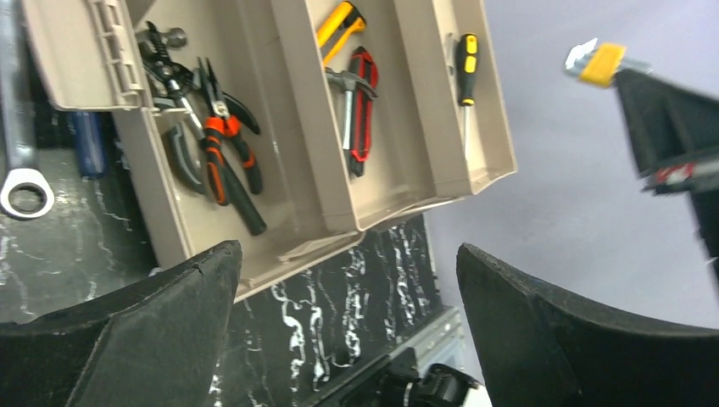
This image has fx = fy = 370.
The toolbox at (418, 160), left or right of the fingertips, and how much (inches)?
3.2 in to the right
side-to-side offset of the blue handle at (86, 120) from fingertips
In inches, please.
9.3 in to the left
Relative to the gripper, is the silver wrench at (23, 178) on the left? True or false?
true
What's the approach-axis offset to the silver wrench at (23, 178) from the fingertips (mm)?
122 mm
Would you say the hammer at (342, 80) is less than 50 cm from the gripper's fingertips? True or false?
true
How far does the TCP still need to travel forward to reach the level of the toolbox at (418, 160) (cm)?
24.9 cm
